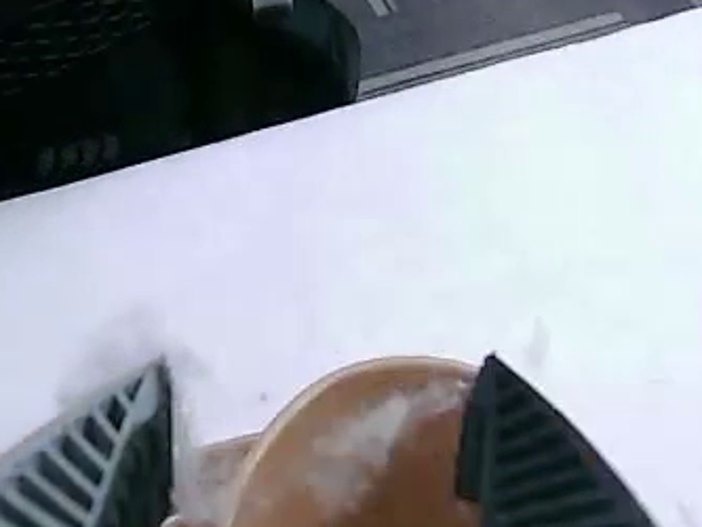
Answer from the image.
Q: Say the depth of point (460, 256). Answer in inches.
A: 15.1 inches
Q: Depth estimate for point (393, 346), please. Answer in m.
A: 0.365 metres
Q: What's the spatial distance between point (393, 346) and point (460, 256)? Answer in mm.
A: 47 millimetres
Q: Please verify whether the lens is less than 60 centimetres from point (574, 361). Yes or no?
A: yes
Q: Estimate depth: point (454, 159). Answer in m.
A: 0.405 metres
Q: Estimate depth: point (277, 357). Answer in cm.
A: 36.2 centimetres
